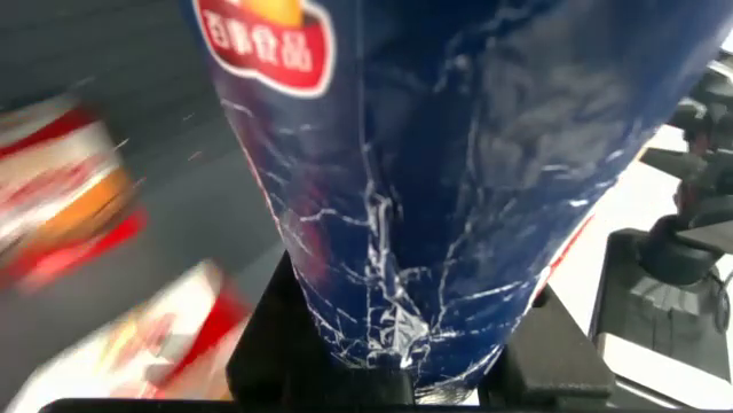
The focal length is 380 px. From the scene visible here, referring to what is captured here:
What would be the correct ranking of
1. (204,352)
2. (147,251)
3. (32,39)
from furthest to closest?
(147,251), (32,39), (204,352)

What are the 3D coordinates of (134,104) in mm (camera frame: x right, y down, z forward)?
(-217, -97, 358)

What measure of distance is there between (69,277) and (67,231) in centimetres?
5.7

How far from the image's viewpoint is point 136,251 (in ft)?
1.254

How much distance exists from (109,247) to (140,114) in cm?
13.1

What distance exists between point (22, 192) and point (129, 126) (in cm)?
11.6

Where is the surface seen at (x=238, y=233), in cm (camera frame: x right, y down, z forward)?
(-13.9, 2.7, 41.8)

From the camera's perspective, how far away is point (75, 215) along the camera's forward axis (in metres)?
0.316

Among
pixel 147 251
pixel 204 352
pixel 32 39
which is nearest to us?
pixel 204 352

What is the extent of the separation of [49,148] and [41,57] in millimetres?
65

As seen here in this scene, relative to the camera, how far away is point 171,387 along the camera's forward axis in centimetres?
18.2

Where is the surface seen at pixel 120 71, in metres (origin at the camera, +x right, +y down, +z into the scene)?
(-0.213, -0.118, 0.331)

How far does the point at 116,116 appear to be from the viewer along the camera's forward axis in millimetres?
350

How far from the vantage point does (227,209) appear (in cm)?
43.8

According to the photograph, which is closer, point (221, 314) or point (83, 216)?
point (221, 314)

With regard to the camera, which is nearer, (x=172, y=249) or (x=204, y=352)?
(x=204, y=352)

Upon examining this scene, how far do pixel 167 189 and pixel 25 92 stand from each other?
16.8 centimetres

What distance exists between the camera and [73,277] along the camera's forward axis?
35.1 centimetres

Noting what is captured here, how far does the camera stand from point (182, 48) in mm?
365

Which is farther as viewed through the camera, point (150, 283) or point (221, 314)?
point (150, 283)

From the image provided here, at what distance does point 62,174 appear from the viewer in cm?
29.0

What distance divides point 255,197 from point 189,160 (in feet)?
0.286

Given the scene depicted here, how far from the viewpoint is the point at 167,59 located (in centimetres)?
35.8
